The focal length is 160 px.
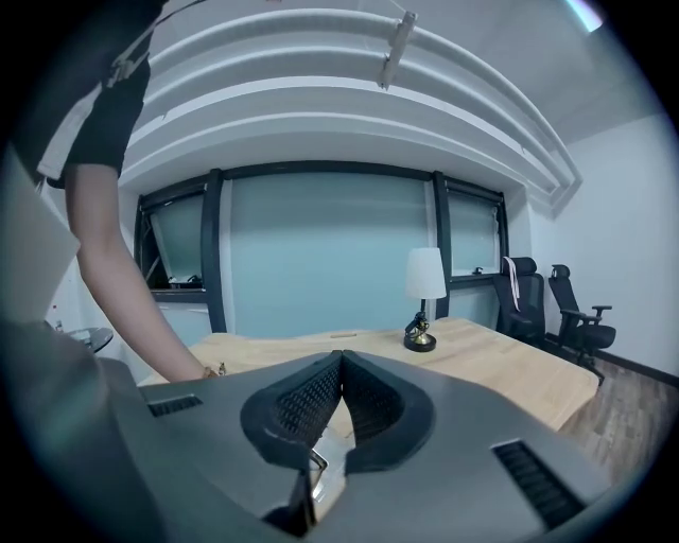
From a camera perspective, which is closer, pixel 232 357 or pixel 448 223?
pixel 232 357

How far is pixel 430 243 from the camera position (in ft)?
3.802

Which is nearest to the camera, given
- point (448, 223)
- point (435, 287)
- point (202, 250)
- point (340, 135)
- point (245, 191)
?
point (435, 287)

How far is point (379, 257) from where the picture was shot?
110.8 centimetres

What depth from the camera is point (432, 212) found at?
3.719 feet

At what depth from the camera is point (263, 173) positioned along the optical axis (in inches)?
36.87

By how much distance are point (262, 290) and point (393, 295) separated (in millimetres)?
924

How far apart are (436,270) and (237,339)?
887mm

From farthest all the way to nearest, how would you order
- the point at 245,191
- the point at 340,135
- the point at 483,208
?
1. the point at 483,208
2. the point at 245,191
3. the point at 340,135

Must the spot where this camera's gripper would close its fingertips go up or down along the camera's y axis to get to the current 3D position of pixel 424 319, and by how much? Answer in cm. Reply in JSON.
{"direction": "down", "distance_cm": 12.9}

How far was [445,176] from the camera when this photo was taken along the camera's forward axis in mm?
1067

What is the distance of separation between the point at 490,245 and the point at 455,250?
1.811 feet

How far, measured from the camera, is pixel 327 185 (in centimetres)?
102.6

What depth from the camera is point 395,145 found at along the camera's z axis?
2.608 feet

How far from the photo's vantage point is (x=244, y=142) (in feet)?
2.185

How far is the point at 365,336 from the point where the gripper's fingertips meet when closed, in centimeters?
65.3

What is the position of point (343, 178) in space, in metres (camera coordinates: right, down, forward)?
(0.006, -0.663, 1.036)

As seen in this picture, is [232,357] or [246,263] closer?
[232,357]

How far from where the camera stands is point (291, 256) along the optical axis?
102.8 centimetres

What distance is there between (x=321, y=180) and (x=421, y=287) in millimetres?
951

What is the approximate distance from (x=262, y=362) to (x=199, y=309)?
34.47 inches

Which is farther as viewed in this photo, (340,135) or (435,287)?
(340,135)

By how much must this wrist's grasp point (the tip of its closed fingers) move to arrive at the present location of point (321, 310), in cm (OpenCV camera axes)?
(-13.3, 20.7, 97.3)

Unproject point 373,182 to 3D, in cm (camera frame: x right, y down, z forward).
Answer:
(23.0, -65.3, 106.7)

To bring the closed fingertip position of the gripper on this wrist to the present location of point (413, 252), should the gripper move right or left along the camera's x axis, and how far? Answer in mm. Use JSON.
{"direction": "right", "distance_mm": 258}

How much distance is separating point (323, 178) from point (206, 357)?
3.916ft

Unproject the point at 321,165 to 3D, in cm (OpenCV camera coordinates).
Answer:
(-13.8, -72.3, 96.4)
